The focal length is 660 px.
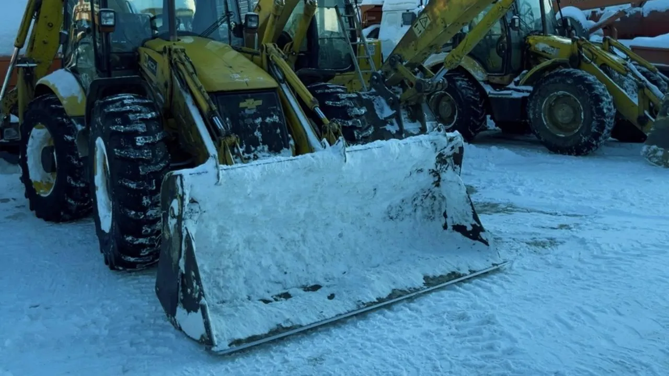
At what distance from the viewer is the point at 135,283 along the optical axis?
450 cm

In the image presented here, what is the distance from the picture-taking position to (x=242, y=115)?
15.5ft

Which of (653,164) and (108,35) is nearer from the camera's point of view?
(108,35)

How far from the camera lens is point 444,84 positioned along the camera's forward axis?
7.81 meters

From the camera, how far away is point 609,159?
8.64 meters

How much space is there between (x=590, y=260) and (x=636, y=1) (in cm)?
1013

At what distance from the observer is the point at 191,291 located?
353 centimetres

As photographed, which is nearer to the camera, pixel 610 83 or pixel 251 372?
pixel 251 372

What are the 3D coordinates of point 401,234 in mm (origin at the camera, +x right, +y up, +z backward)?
(457, -321, -4562)

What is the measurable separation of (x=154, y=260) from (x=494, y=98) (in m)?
6.79

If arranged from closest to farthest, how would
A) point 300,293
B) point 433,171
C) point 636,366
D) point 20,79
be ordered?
point 636,366 → point 300,293 → point 433,171 → point 20,79

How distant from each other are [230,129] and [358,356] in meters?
1.90

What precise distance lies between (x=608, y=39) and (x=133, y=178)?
7497 millimetres

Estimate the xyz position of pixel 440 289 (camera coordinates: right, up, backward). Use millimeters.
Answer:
(684, -650, -4273)

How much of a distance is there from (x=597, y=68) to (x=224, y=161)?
21.3 feet

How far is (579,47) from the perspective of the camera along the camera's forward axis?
9141mm

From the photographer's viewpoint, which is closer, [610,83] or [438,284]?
[438,284]

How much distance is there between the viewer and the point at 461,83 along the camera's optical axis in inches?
399

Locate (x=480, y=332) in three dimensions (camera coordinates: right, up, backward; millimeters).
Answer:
(806, -800, -3668)

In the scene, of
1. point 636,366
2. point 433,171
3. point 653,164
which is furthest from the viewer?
point 653,164

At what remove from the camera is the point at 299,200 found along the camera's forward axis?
4.07m

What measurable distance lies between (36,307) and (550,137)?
23.2ft

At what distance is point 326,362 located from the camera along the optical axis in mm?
3412
